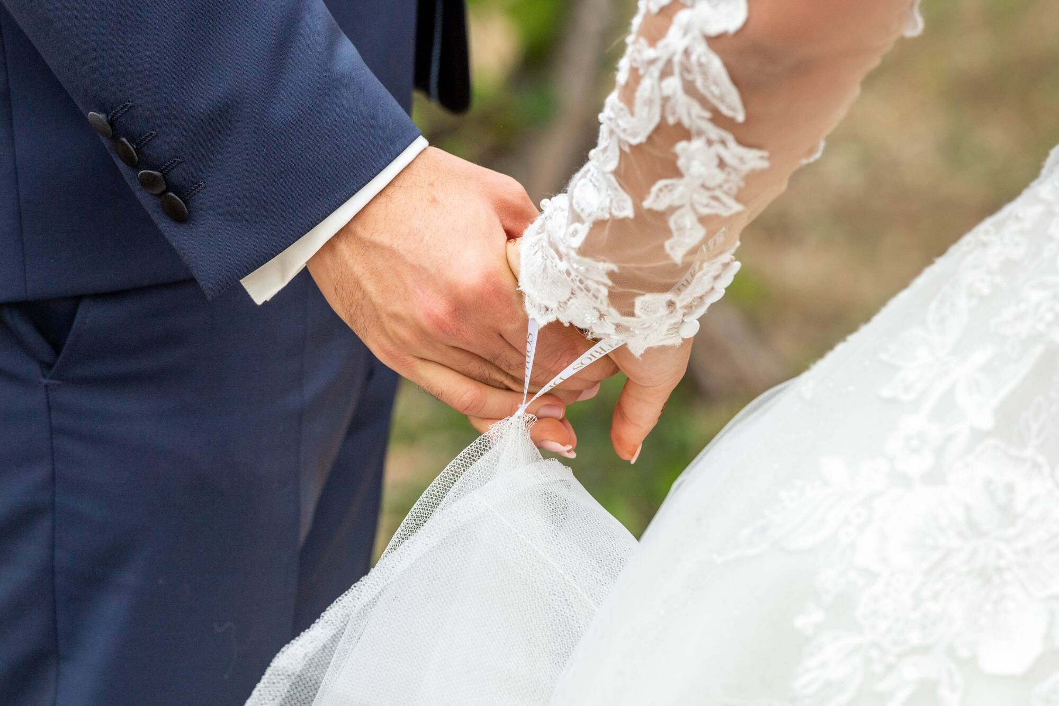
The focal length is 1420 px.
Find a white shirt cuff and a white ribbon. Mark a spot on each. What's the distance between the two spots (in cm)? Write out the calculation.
White shirt cuff: at (322, 232), depth ≈ 67.1 cm
White ribbon: at (566, 370), depth ≈ 67.5 cm
Offset across the image ≈ 13.3 cm
Depth offset = 67.5 - 67.1 = 0.4 cm
Distance = √(offset across the image² + depth offset²) = √(13.3² + 0.4²) = 13.3 cm
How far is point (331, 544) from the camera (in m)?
0.92
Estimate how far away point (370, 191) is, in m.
0.66
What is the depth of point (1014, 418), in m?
0.56
